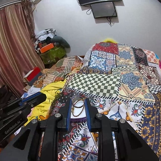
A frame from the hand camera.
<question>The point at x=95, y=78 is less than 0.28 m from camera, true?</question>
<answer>no</answer>
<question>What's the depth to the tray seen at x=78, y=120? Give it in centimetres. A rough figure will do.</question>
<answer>22 cm</answer>
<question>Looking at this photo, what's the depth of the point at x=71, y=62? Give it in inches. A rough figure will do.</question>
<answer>39 in</answer>
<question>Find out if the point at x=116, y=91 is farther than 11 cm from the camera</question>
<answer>yes</answer>
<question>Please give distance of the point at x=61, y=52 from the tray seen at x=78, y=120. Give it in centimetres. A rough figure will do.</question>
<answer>159 cm</answer>
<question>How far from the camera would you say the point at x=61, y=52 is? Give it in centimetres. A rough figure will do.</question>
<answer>157 cm</answer>
